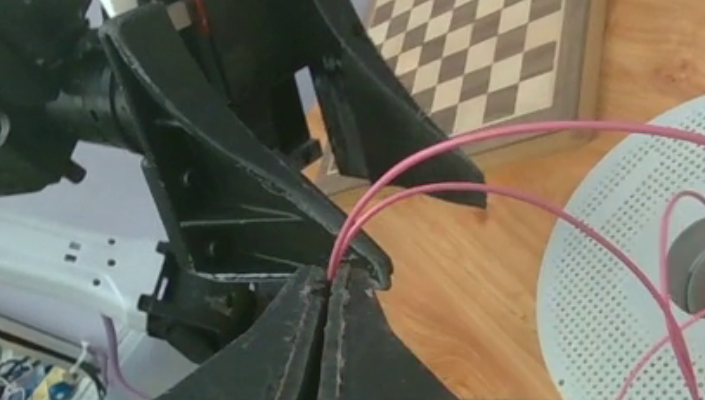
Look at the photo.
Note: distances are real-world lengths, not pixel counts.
Input: Based on this photo, what's the distance between the spot at pixel <19, 90> and the spot at pixel <414, 89>? Roughly is fine.
Output: That's roughly 405 mm.
Input: how far away is the spot at pixel <607, 257> from the camera in this shot
Roughly is fine.
Output: 392 mm.
Input: From the spot at pixel <447, 196>, how far is the spot at pixel <607, 257>? Roughly is fine.
Output: Roughly 141 mm.
Input: How far is the spot at pixel <414, 89> from where the picture was taken? Roughly is fine.
Output: Roughly 674 mm from the viewpoint.
Input: What distance is the spot at pixel <700, 26> from the camera at? Roughly is fine.
Output: Approximately 504 mm.
Input: From the camera's viewpoint, is the spot at pixel <447, 196> closer in than the spot at pixel <459, 387>?
Output: Yes
Input: Compare the spot at pixel <631, 206> with the spot at pixel <19, 90>: which one is closer to the camera?
Output: Pretty sure it's the spot at pixel <19, 90>.
